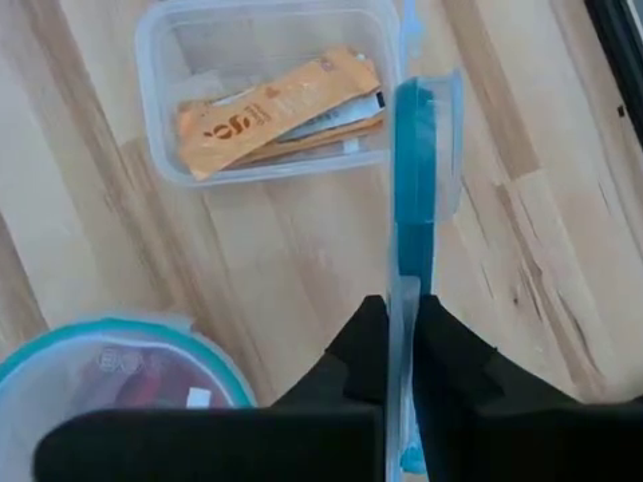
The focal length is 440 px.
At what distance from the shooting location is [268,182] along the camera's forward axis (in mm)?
333

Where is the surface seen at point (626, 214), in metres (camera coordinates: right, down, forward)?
(0.250, -0.022, 0.333)

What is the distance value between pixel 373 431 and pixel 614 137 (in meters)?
0.400

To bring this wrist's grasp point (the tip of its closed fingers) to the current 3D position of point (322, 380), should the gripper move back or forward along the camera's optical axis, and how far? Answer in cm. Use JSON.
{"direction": "back", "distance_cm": 4.3}

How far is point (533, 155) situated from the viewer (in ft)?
1.094

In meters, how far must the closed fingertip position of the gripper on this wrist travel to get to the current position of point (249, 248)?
0.236

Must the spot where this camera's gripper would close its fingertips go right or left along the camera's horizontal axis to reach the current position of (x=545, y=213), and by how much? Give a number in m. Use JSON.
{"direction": "right", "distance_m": 0.158}

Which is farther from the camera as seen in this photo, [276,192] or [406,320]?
[276,192]

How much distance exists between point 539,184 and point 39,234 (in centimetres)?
36.9

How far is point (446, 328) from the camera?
0.271 ft

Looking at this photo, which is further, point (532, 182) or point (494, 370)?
point (532, 182)

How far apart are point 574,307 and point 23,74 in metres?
0.448

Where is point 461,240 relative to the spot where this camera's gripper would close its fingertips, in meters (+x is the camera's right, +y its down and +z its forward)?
(0.089, -0.020, 0.222)

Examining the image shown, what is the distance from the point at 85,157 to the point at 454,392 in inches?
12.96

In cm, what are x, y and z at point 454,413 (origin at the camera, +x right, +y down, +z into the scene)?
(2.0, 2.6, 6.3)

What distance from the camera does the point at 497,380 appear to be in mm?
62

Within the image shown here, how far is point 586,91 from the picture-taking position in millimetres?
336

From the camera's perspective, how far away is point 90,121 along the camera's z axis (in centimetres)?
32.5

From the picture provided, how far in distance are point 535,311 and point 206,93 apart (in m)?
0.297

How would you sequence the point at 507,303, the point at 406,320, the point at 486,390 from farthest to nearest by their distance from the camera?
the point at 507,303
the point at 406,320
the point at 486,390

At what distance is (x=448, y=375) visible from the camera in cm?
6.6

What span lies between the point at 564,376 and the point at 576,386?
0.043 ft

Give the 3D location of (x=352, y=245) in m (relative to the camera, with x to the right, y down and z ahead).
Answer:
(0.025, 0.004, 0.333)

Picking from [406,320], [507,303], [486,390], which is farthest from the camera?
[507,303]

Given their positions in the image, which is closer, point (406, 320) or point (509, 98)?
point (406, 320)

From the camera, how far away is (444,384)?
6.8 centimetres

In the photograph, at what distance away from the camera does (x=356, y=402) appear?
58 millimetres
